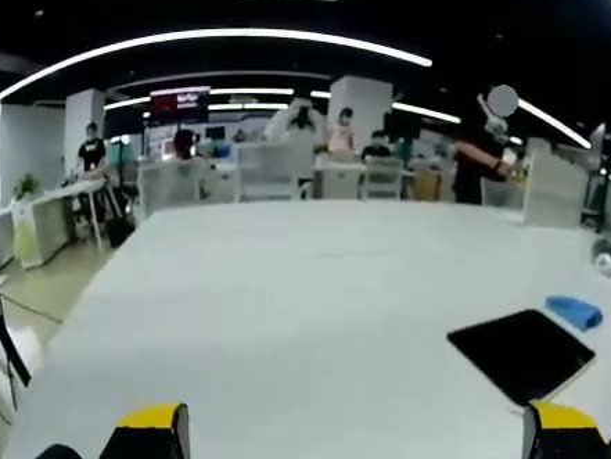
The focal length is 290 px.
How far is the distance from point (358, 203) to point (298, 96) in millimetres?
1718

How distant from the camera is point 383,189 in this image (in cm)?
333.6

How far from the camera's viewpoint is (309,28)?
336.9 cm

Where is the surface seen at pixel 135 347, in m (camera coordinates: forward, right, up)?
(0.322, -0.234, -0.143)

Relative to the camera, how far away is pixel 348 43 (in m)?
3.281

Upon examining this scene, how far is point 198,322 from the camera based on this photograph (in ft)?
1.266

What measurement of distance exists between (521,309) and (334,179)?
2.814m

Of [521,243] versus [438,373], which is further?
[521,243]

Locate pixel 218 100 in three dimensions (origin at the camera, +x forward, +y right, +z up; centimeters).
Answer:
(543.4, -182.4, 265.3)

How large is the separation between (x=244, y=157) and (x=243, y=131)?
397.9 cm

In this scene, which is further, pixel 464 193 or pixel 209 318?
pixel 464 193

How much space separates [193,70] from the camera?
4.621 m

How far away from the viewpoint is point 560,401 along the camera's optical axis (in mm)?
199

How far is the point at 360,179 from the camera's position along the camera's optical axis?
10.742 ft

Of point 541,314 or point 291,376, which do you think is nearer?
point 291,376

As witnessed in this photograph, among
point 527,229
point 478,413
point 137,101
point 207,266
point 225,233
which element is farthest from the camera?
point 137,101

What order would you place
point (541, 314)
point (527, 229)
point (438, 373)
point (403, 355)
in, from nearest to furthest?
point (438, 373) → point (403, 355) → point (541, 314) → point (527, 229)

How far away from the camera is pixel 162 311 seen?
16.12 inches

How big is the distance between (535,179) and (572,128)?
17.389 ft

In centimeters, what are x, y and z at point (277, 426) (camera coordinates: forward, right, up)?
(22.4, -3.1, -17.6)

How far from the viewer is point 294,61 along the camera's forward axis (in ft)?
15.884

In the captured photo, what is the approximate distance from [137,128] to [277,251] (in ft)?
12.716

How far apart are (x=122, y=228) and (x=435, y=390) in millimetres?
3705
